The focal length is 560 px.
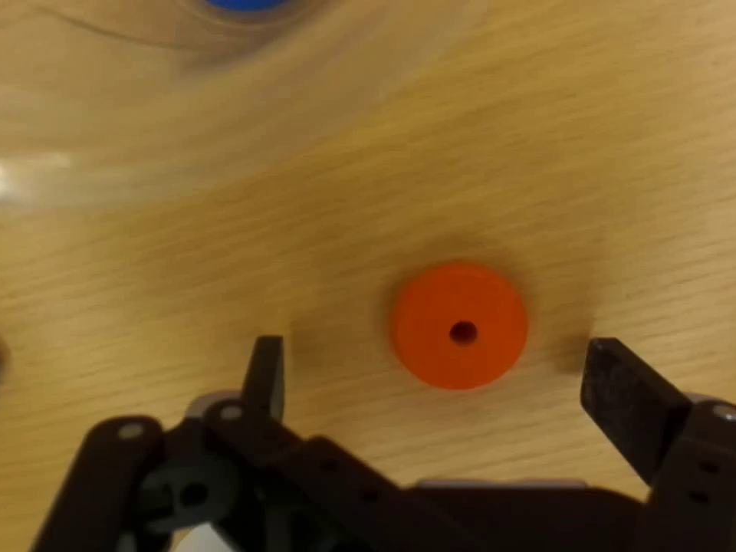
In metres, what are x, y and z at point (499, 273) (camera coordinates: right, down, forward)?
(0.037, -0.001, 0.164)

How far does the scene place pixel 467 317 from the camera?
15.9 cm

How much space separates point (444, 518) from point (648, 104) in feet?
0.40

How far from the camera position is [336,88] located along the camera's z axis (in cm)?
14.5

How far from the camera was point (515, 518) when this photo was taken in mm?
90

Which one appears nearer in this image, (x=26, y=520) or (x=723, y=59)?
(x=723, y=59)

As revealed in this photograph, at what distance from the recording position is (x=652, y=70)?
0.15m

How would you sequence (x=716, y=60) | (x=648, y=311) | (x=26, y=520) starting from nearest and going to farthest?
(x=716, y=60), (x=648, y=311), (x=26, y=520)

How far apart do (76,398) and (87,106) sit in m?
0.09

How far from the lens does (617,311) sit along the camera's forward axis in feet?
0.55

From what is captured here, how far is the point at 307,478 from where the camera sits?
0.287 feet

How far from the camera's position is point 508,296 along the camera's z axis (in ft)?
0.52

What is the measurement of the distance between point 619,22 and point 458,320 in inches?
3.31

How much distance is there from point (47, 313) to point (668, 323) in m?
0.18

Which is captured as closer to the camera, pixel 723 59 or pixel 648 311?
pixel 723 59

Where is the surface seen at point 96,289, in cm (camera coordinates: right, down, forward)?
(-8.1, 0.4, 16.2)

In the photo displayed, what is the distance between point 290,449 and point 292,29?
0.10 meters

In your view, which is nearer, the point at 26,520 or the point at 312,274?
the point at 312,274

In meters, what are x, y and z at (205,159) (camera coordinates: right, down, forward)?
(-0.044, -0.032, 0.150)

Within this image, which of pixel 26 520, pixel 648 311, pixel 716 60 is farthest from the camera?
pixel 26 520

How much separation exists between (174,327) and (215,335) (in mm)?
12

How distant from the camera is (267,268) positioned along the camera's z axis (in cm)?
16.1

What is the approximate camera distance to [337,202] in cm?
15.5
